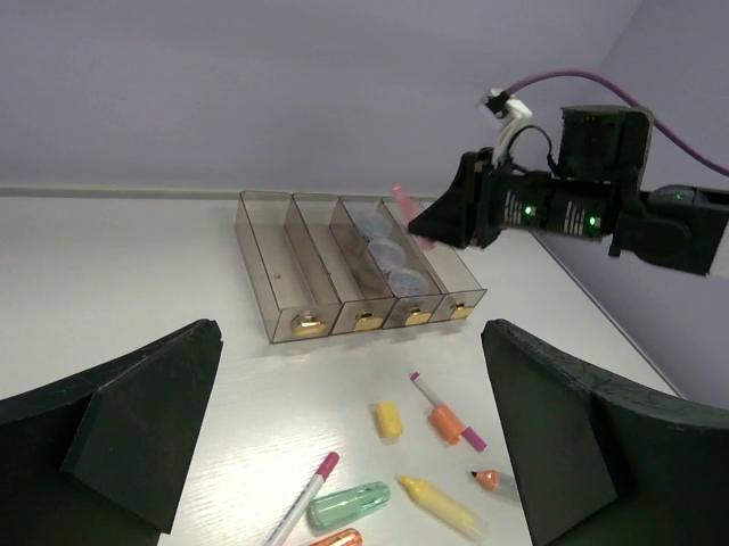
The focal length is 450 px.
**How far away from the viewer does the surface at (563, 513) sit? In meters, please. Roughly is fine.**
About 0.09 meters from the camera.

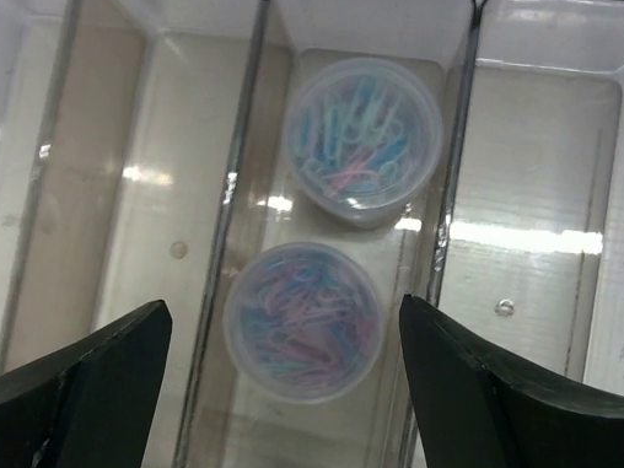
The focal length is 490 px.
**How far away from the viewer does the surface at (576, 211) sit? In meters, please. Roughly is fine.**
About 0.22 meters from the camera.

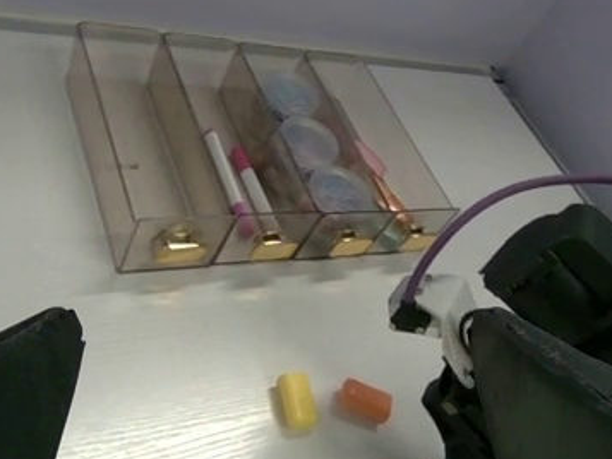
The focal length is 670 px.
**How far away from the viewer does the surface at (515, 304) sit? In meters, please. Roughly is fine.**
About 0.37 meters from the camera.

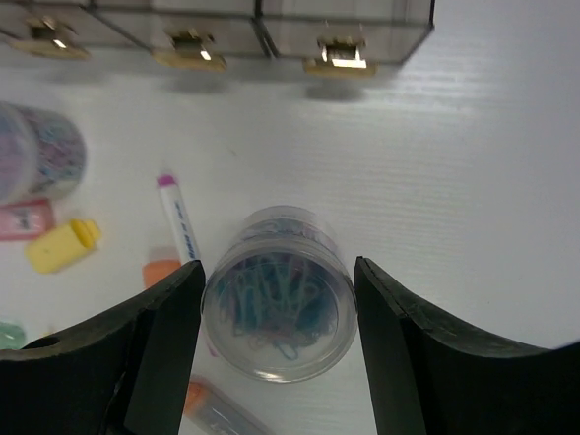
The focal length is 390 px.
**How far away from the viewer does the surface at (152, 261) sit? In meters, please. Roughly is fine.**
About 0.26 meters from the camera.

